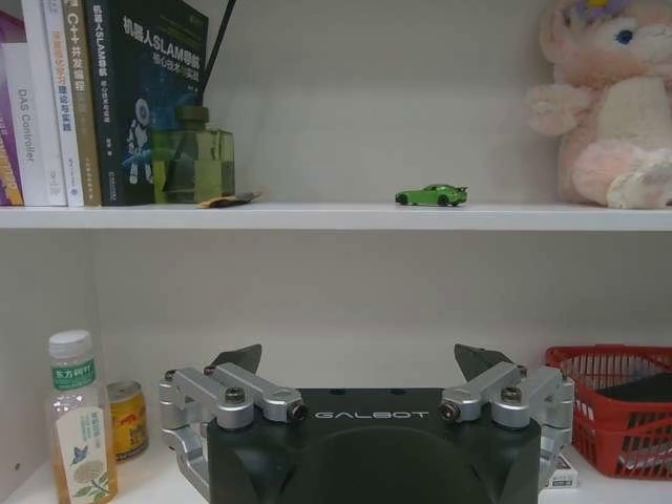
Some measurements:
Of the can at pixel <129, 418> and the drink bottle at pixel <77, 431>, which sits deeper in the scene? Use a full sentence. From the camera's viewpoint, the farther of the can at pixel <129, 418> and the drink bottle at pixel <77, 431> is the can.
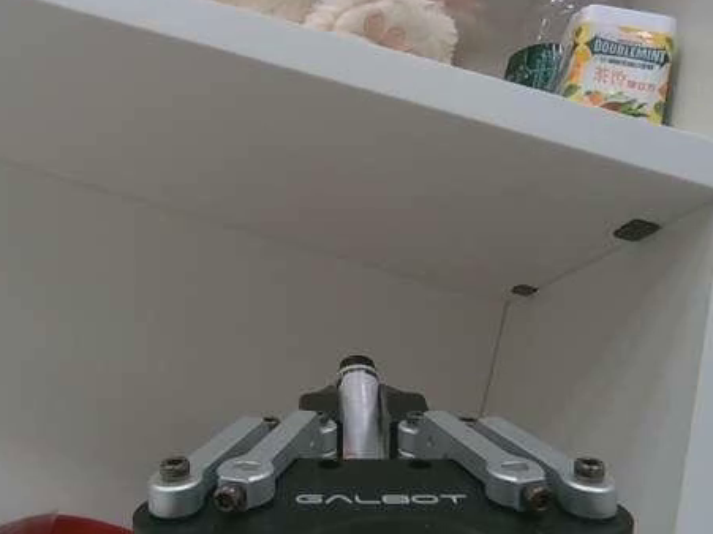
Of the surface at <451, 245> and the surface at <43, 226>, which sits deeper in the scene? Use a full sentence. From the camera's viewpoint, the farther of the surface at <451, 245> and the surface at <43, 226> is the surface at <43, 226>.
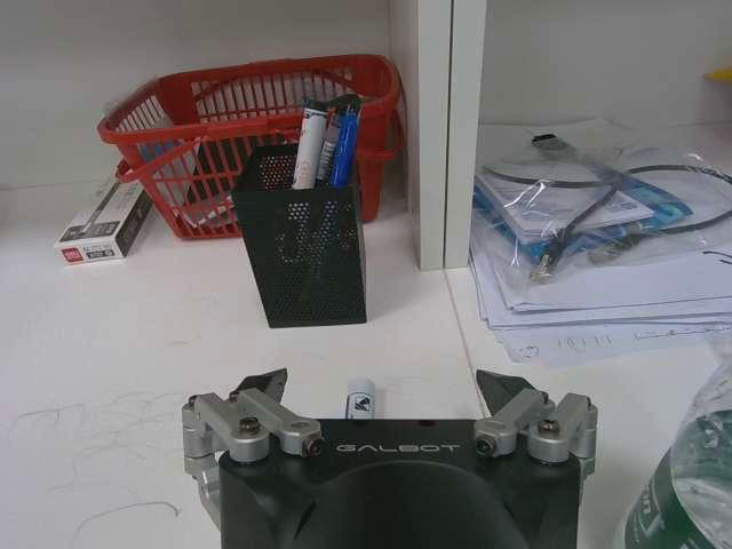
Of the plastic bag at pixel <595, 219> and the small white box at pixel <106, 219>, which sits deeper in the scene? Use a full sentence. From the camera's viewpoint, the farther of the plastic bag at pixel <595, 219> and the small white box at pixel <106, 219> is the small white box.
